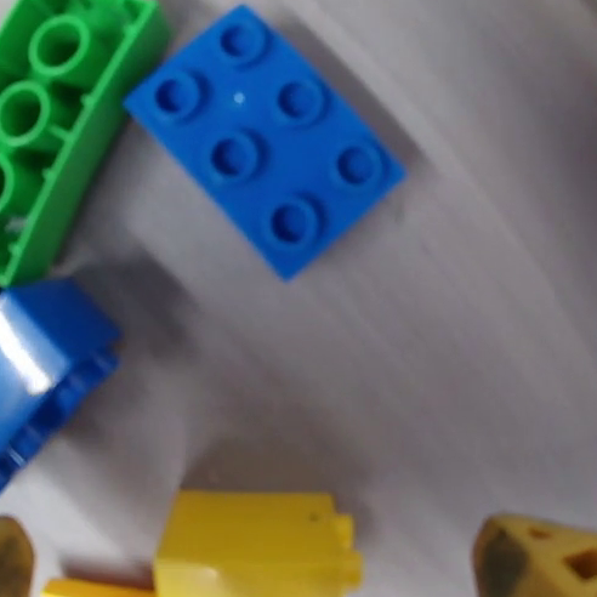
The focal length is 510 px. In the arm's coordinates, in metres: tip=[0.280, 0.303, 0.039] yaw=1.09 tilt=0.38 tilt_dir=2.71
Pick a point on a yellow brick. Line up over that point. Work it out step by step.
Yellow brick: at (245, 592)
Going straight down, the gripper lands at: (272, 548)
Offset right in the picture ≈ -0.006 m
Offset up in the picture ≈ -0.010 m
Picture right, in the arm's axes = (cos(yaw), sin(yaw)) = (cos(1.09), sin(1.09)) = (0.462, 0.887)
Picture up, in the arm's axes = (-sin(yaw), cos(yaw)) = (-0.887, 0.462)
Move = offset right × picture right + offset up × picture up = -0.006 × (0.462, 0.887) + (-0.010) × (-0.887, 0.462) = (0.006, -0.010) m
New position = tip + move = (0.280, 0.303) + (0.006, -0.010) = (0.286, 0.293) m
Distance to move = √(0.006² + (-0.010)²) = 0.012 m
Lined up before moving (within 0.02 m)? 0.012 < 0.02, so yes
